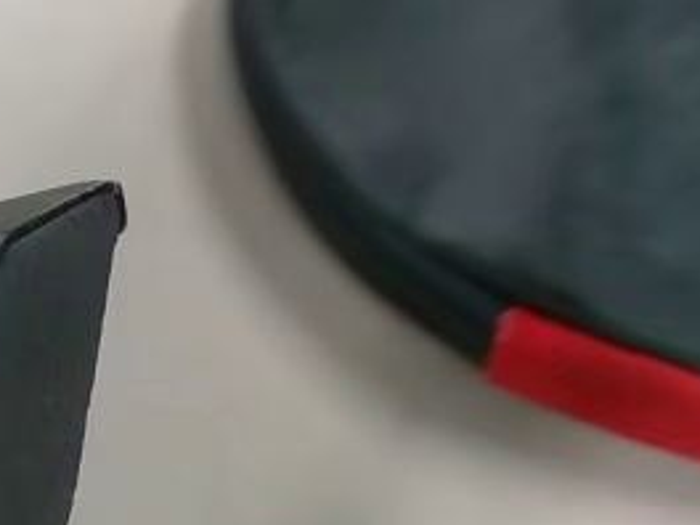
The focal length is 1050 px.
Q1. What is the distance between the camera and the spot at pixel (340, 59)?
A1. I'd say 20.1 centimeters.

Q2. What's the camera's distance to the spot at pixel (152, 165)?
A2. Roughly 20.6 centimeters from the viewpoint.

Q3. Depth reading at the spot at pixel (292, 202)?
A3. The spot at pixel (292, 202) sits about 19.9 centimeters away.

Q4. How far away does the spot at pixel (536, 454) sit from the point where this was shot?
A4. Roughly 17.6 centimeters.

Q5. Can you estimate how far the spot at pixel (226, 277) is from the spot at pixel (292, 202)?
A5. Close to 1.9 centimeters.

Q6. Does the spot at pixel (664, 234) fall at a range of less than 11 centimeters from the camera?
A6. No

